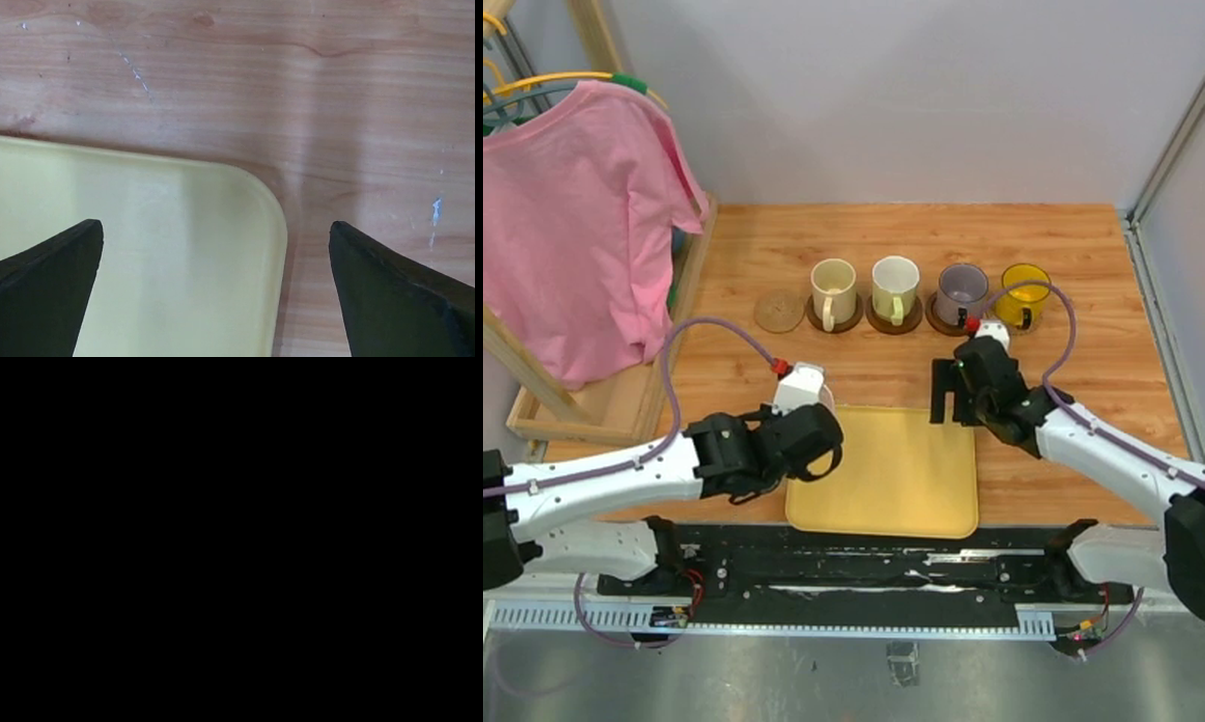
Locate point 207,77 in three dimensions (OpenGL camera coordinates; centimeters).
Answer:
(-1.4, 4.9, -19.6)

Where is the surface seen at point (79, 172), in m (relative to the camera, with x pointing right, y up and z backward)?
(-0.082, 0.003, -0.208)

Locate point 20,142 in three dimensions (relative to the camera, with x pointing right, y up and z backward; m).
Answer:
(-0.112, 0.019, -0.206)

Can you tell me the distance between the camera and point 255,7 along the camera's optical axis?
189 mm

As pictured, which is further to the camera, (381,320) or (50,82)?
(50,82)

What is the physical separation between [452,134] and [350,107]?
49 millimetres

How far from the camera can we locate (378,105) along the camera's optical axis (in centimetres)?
18.9

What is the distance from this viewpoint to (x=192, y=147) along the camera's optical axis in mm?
203

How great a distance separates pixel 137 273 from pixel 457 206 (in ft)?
0.535

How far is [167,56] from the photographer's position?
0.197 meters

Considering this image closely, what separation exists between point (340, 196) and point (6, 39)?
0.188m

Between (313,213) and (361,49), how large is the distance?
8.0 cm

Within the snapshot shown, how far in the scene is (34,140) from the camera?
208mm

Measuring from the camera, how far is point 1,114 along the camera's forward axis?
211 millimetres

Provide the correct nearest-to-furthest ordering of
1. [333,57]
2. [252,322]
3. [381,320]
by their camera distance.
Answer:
1. [381,320]
2. [333,57]
3. [252,322]

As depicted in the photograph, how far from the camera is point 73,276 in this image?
12.2 cm

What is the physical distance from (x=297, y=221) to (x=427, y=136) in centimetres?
7.3

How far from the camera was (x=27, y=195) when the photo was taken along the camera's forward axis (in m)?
0.213

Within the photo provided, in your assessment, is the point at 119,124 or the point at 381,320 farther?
the point at 119,124

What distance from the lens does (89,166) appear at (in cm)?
20.7

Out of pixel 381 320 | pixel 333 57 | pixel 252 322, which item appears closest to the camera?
pixel 381 320

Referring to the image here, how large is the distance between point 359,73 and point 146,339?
0.576ft
